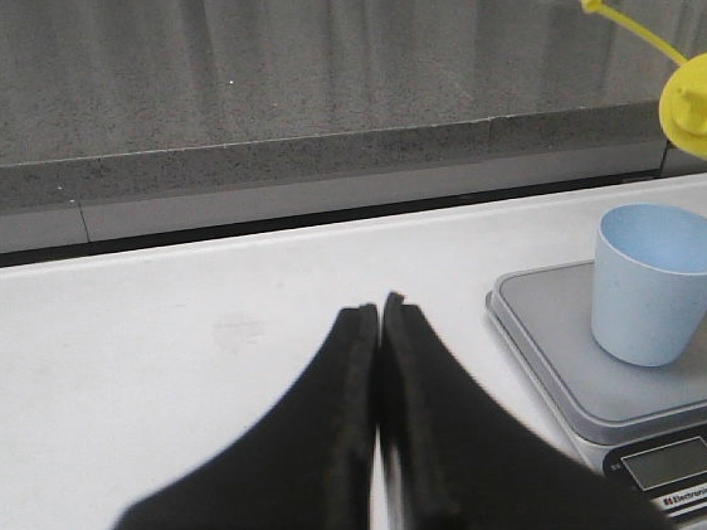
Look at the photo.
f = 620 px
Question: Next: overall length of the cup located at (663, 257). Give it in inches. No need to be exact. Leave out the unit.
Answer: 4

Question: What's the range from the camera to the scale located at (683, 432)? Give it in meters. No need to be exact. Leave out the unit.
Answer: 0.37

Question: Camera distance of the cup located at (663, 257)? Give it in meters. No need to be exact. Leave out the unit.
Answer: 0.40

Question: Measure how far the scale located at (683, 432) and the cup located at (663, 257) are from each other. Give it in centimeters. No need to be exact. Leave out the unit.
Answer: 11

